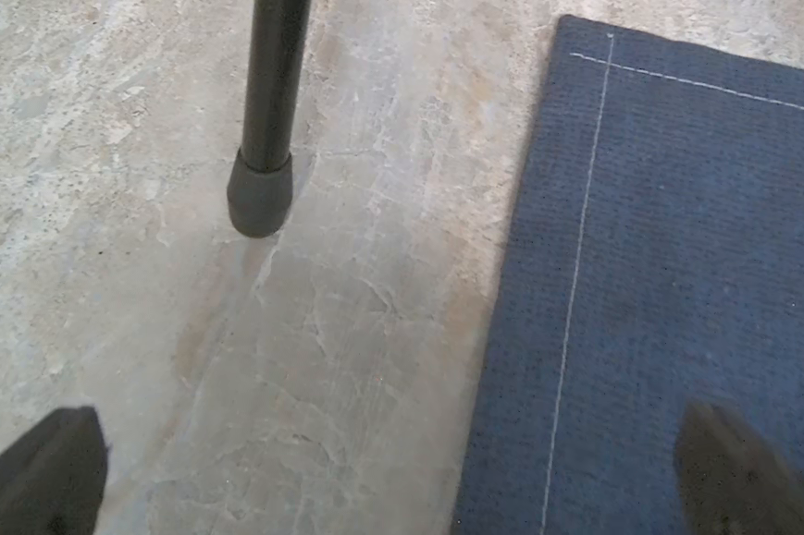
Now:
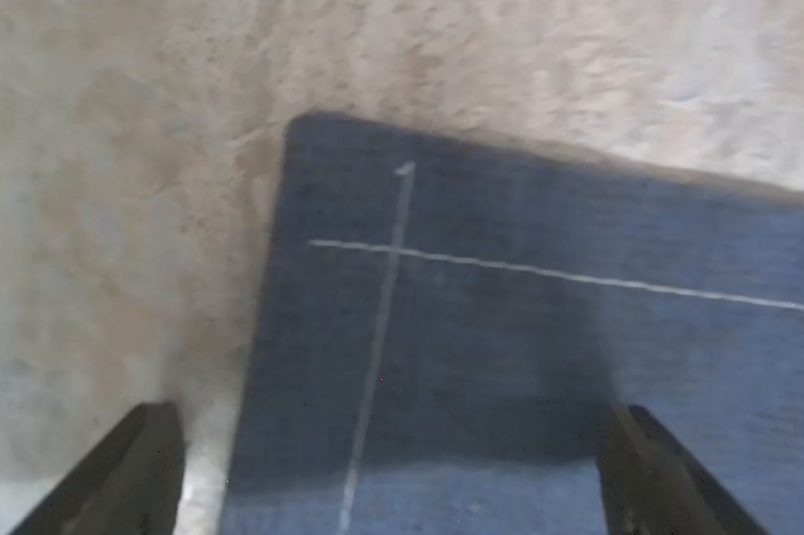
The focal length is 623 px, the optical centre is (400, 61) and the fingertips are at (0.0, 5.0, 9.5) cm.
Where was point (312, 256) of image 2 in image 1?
[568, 68]
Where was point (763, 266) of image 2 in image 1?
[800, 92]
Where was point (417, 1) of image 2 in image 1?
out of view
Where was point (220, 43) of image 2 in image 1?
out of view
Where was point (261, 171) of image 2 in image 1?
[545, 39]
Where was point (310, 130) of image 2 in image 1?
[568, 18]
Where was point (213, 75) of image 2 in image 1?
[526, 7]
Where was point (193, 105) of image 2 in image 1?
[518, 15]
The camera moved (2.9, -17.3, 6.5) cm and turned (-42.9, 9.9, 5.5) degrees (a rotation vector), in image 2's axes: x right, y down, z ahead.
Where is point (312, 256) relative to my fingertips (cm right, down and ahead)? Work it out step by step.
Match in image 1: (568, 68)
Lens distortion: small
Without the rotation = (568, 68) rotated by (42.9, -9.9, -5.5) degrees = (461, -513)
Parallax in y = -513 − 256 = -769 px
Pixels from centre = -513 − 61 = -574 px
Depth = (focal length × move down − pixels from centre × move ahead) / parallax = (623 × (-17.3) − (-574) × 6.5) / (-769) = (-10777.9 − (-3731)) / (-769) = -7046.9 / (-769) = 9.2 cm
Right of the camera ≈ -1.3 cm
Down from the camera ≈ 2.7 cm
From the fingertips = (right, down, depth) − fingertips = (-1.3, 2.7, 9.2) − (0.0, 5.0, 9.5) = (-1.3, -2.3, -0.3) cm
Is that point where the fingertips would close? no
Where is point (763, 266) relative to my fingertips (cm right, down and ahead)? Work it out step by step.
Match in image 1: (800, 92)
Lens distortion: small
Without the rotation = (800, 92) rotated by (42.9, -9.9, -5.5) degrees = (731, -484)
Parallax in y = -484 − 266 = -750 px
Pixels from centre = -484 − 61 = -545 px
Depth = (focal length × move down − pixels from centre × move ahead) / parallax = (623 × (-17.3) − (-545) × 6.5) / (-750) = (-10777.9 − (-3542.5)) / (-750) = -7235.4 / (-750) = 9.6 cm
Right of the camera ≈ 5.7 cm
Down from the camera ≈ 3.0 cm
From the fingertips = (right, down, depth) − fingertips = (5.7, 3.0, 9.6) − (0.0, 5.0, 9.5) = (5.7, -2.0, 0.1) cm
Is that point where the fingertips would close? no
